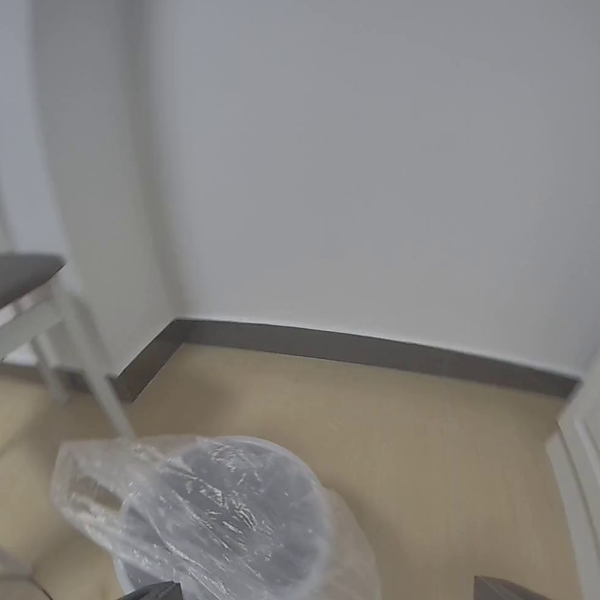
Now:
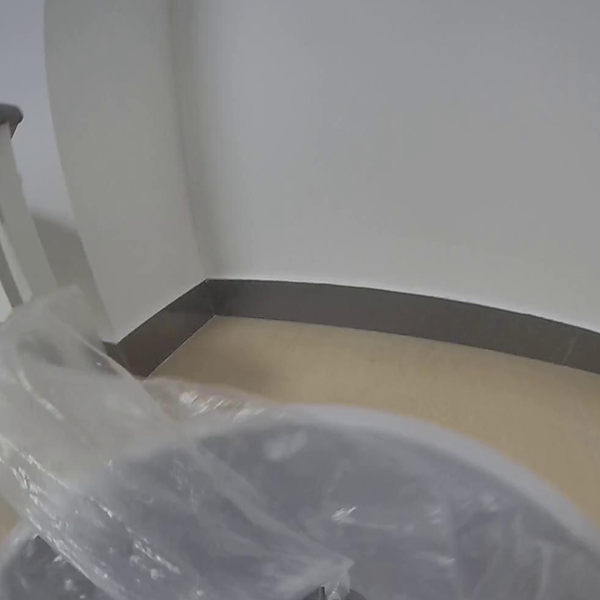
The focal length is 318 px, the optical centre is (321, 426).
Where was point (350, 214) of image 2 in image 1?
[279, 276]
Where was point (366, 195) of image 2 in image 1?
[290, 263]
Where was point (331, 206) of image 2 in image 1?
[265, 270]
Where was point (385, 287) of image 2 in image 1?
[307, 326]
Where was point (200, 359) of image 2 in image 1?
[175, 381]
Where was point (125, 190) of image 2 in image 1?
[117, 265]
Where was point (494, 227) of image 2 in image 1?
[381, 284]
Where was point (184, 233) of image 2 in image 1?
[159, 285]
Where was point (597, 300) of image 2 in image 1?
[465, 330]
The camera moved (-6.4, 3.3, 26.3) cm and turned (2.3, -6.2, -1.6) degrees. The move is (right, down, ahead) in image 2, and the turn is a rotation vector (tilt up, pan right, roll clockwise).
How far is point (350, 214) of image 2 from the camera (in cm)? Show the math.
Same point in image 1: (279, 276)
Lens distortion: too large to triangulate
Estimated depth ≈ 50.3 cm
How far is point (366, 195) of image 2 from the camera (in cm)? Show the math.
Same point in image 1: (290, 263)
Lens distortion: too large to triangulate
Estimated depth ≈ 47.3 cm
